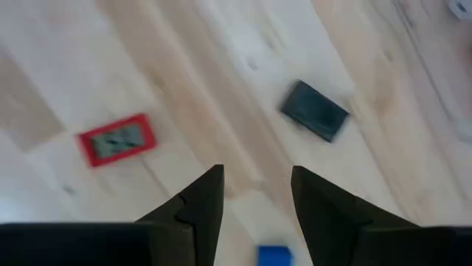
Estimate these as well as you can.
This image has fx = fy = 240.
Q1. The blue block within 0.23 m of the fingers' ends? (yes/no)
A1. yes

